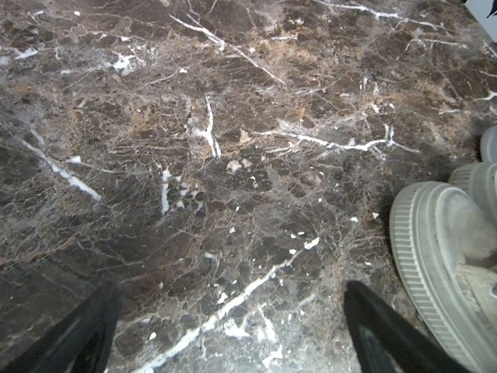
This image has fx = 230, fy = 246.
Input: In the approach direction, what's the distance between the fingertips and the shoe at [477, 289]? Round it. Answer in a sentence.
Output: The axial distance from the jaws to the shoe at [477, 289] is 0.06 metres.
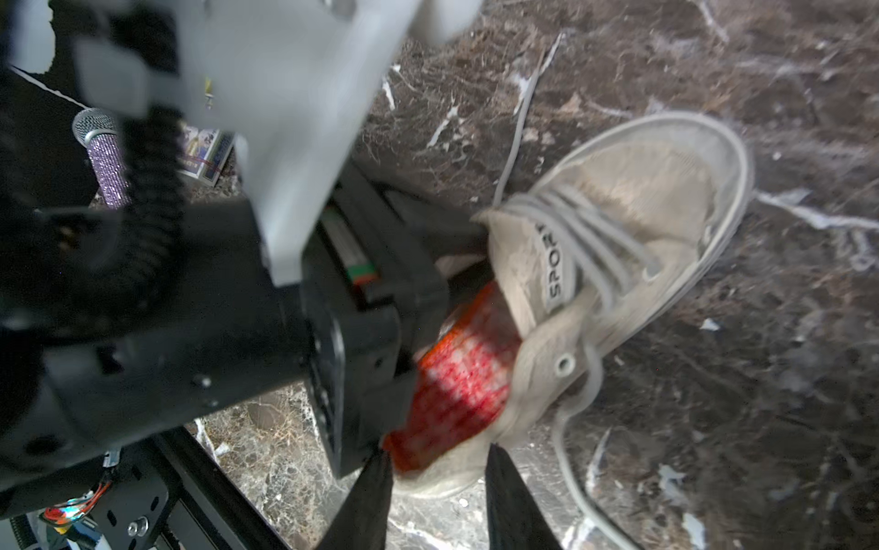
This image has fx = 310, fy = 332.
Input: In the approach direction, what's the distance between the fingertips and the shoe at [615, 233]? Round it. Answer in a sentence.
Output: The axial distance from the jaws to the shoe at [615, 233] is 0.07 metres.
